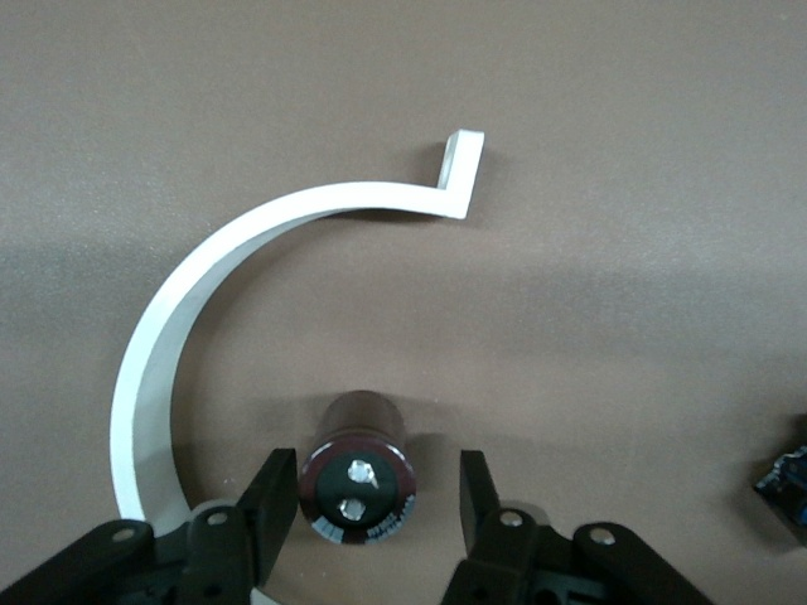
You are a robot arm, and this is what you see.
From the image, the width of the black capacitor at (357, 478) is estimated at 3 centimeters.
